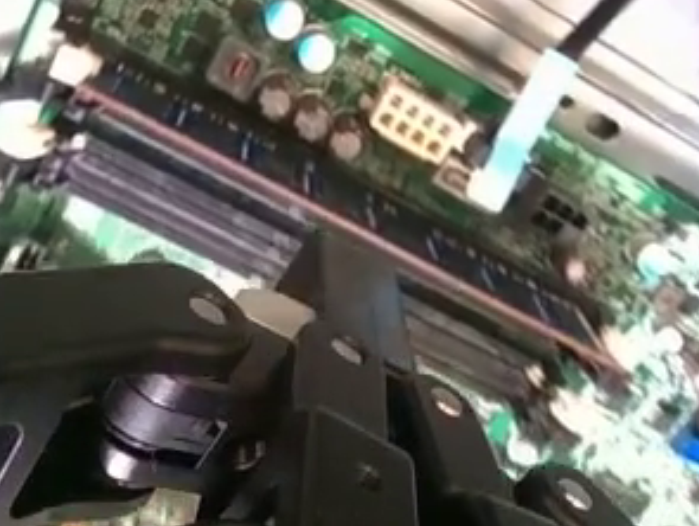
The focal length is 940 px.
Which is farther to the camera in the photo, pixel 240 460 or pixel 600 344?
pixel 600 344

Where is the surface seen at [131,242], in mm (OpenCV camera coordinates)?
(-54, -5, 228)

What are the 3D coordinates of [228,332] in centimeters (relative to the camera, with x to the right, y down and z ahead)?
(-1.5, 0.9, 11.3)

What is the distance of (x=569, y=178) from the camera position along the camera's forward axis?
0.228 m

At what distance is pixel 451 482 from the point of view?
10.3 cm

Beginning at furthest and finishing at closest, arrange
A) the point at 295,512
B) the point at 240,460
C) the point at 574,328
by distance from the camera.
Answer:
the point at 574,328 > the point at 240,460 > the point at 295,512

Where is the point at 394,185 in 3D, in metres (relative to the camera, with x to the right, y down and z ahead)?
(0.010, -0.018, 0.222)

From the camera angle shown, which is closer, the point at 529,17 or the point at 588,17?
the point at 588,17

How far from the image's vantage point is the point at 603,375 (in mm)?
229

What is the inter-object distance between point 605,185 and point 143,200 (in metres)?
0.110

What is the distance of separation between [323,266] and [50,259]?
105mm

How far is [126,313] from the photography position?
0.103 m

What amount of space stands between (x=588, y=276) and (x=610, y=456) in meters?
0.058

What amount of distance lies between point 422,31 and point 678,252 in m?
0.084

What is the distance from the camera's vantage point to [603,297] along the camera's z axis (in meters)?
0.240

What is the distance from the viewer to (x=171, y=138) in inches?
7.40

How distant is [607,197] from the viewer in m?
0.231

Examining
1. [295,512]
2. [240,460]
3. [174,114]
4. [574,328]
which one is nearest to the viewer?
[295,512]

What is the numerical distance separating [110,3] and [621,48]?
121mm

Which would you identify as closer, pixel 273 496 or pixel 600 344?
pixel 273 496

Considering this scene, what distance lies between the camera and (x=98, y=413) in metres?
0.103

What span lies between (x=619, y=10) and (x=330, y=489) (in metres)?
0.154

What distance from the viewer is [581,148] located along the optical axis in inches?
8.89
